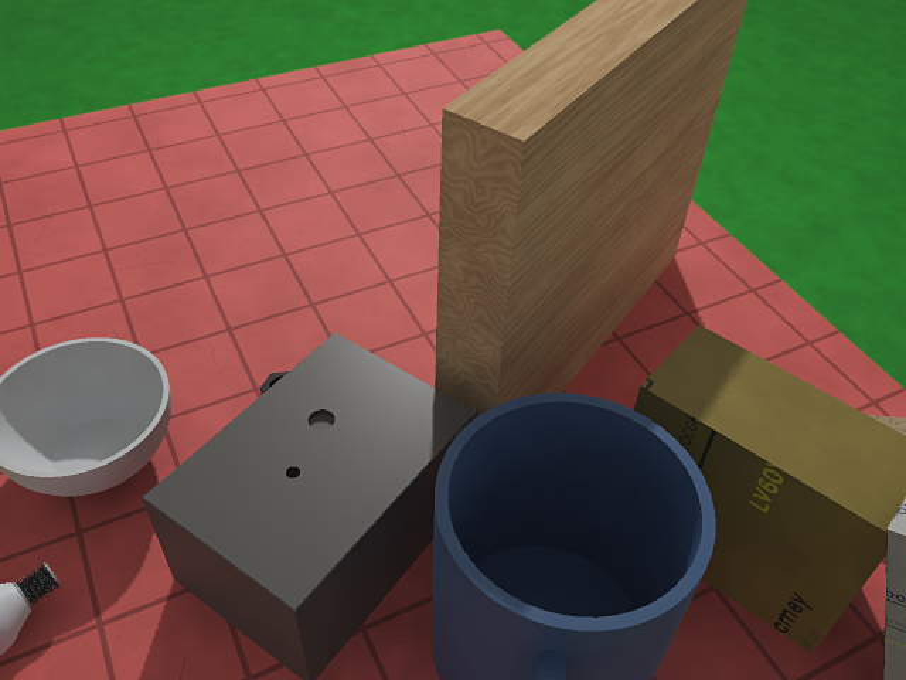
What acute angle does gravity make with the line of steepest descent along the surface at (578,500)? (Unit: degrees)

0°

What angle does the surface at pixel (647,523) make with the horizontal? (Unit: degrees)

90°

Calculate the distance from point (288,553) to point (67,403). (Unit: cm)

18 centimetres

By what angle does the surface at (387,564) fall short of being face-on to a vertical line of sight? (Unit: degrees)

90°

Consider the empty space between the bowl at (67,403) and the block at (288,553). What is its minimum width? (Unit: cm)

4 centimetres

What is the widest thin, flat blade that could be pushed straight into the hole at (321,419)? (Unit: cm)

1 centimetre

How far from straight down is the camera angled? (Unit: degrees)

45°

